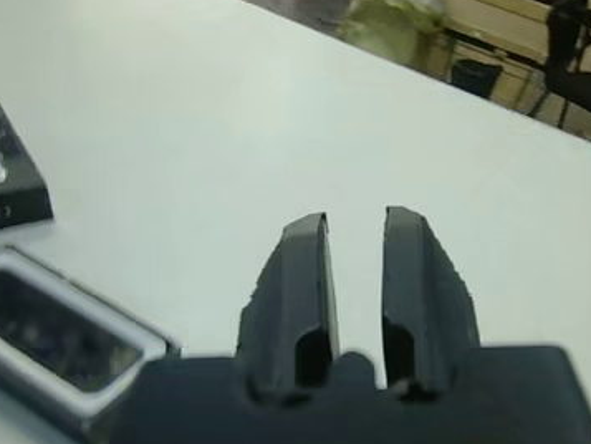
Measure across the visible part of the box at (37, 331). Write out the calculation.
Real size ≈ 4.9 cm
Endpoints: (2, 383), (72, 283)
Size in the image = √((72 - 2)² + (383 - 283)²) = 122 px
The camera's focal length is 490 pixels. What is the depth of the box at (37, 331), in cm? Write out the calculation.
Depth = focal length · real size / size in the image = 490 · 4.9 / 122 = 19.7 cm
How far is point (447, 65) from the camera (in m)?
2.605
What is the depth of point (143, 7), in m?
0.624
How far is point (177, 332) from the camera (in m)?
0.245
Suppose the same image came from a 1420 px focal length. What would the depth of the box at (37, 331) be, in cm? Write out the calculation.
Depth = focal length · real size / size in the image = 1420 · 4.9 / 122 = 57.0 cm
